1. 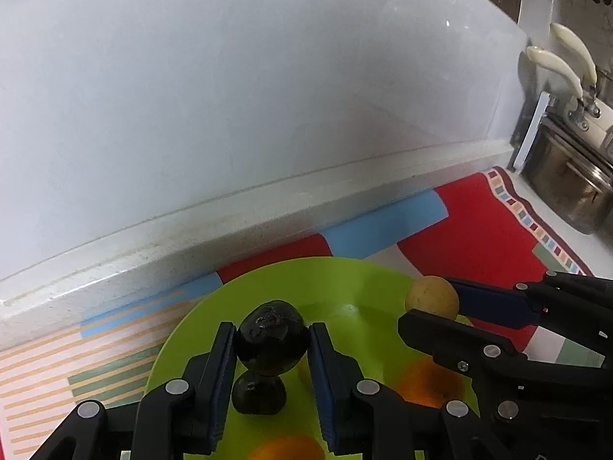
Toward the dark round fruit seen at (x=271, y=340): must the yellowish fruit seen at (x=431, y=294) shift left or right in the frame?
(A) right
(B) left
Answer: B
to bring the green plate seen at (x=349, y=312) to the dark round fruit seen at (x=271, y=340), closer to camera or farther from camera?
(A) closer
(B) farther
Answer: A
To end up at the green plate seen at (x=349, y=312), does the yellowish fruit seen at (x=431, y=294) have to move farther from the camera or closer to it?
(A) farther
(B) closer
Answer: A
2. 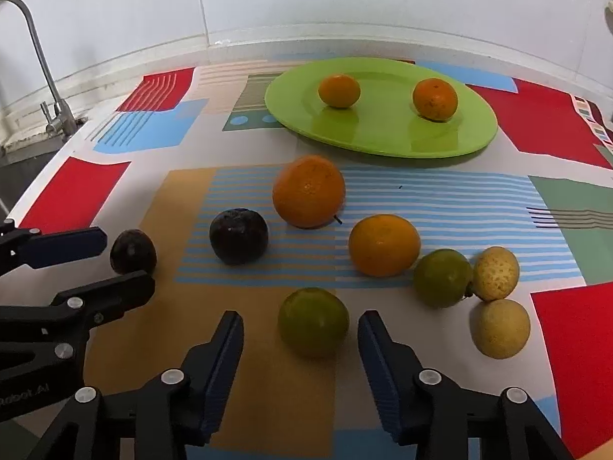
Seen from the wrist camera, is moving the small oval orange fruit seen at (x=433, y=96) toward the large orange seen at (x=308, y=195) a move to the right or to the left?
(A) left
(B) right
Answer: A
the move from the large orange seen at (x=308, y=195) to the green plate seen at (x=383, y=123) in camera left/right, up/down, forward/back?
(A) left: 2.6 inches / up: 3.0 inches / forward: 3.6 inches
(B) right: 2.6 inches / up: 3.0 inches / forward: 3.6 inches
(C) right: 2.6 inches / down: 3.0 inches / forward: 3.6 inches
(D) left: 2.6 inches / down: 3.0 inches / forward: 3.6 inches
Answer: B
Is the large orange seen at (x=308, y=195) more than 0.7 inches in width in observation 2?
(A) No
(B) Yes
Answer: B
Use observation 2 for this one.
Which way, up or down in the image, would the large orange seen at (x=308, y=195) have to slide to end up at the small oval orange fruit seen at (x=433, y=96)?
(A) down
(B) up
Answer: B
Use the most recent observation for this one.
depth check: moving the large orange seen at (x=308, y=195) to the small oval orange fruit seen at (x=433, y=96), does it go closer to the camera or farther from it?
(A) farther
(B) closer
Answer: A
